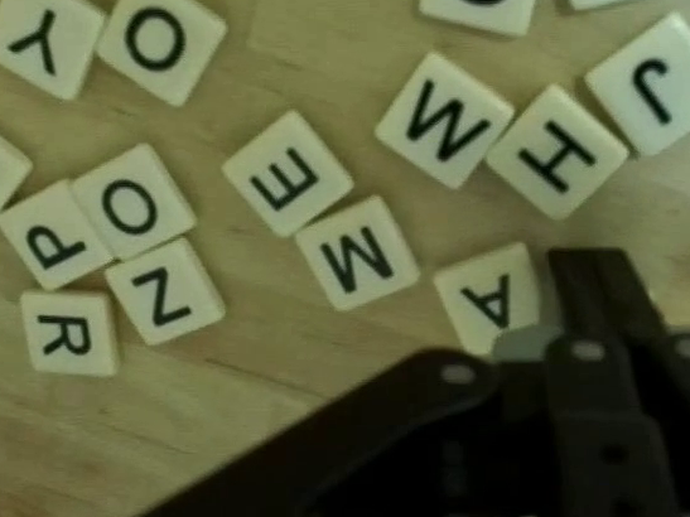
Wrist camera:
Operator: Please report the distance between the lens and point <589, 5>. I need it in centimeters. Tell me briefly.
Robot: Along the camera's viewing axis, point <589, 5> is 15.0 centimeters out.
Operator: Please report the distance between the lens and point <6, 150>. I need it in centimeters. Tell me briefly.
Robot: Along the camera's viewing axis, point <6, 150> is 18.6 centimeters out.
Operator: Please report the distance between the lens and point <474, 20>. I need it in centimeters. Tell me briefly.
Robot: Along the camera's viewing axis, point <474, 20> is 15.5 centimeters out.
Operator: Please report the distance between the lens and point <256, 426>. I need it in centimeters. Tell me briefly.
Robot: Along the camera's viewing axis, point <256, 426> is 20.5 centimeters out.
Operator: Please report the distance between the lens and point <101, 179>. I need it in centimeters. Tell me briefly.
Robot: Along the camera's viewing axis, point <101, 179> is 18.3 centimeters out.
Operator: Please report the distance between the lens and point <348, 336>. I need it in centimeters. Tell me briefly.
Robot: Along the camera's viewing axis, point <348, 336> is 19.0 centimeters out.
